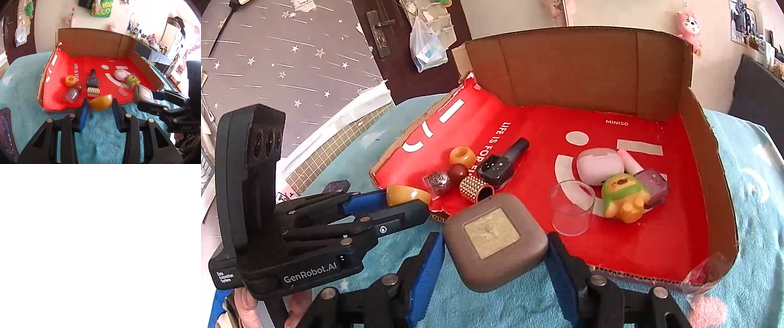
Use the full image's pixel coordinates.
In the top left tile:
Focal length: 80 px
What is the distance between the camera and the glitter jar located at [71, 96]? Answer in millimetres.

~166 millimetres

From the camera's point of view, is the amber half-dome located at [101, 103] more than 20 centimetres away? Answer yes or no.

no

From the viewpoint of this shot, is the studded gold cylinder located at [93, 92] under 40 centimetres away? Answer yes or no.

yes

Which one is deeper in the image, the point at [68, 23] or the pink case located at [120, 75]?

the point at [68, 23]

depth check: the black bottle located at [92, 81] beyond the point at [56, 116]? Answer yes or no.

yes

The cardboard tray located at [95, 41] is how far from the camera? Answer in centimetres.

~30.7 centimetres

